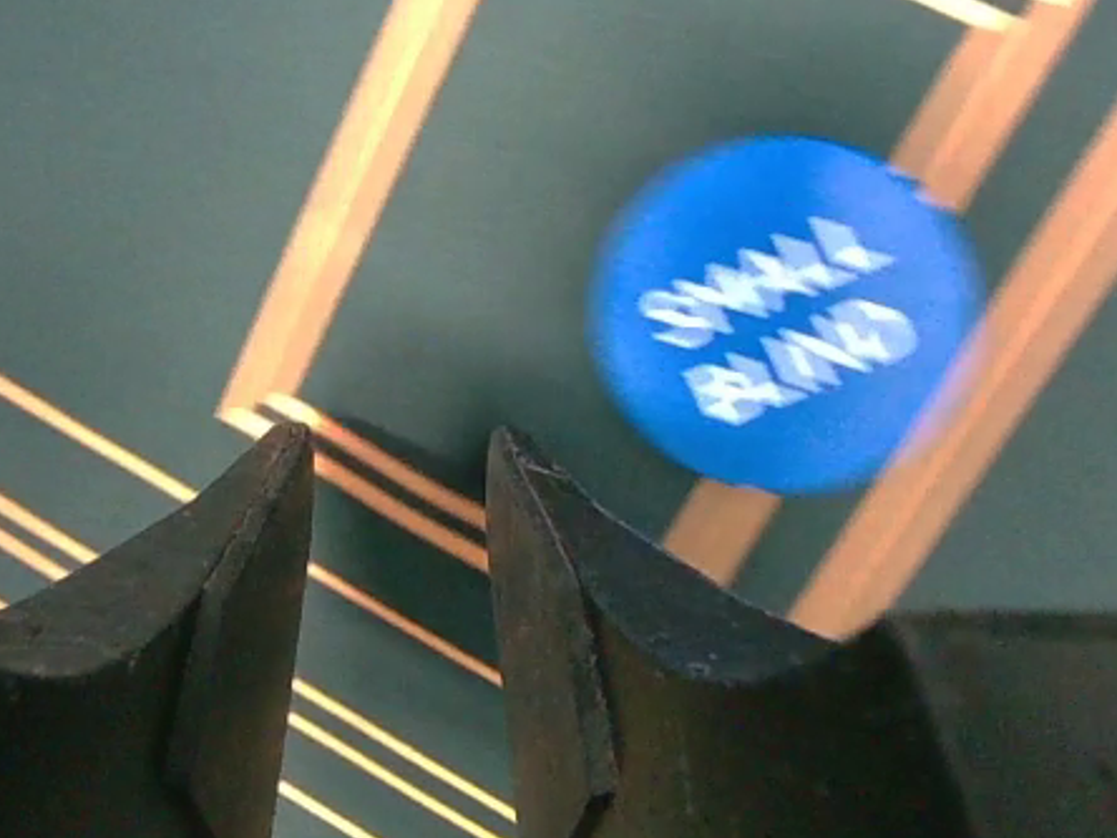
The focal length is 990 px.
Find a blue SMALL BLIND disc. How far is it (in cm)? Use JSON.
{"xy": [788, 300], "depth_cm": 13.2}
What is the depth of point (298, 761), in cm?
16.9
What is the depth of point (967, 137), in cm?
12.7
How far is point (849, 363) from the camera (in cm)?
13.1
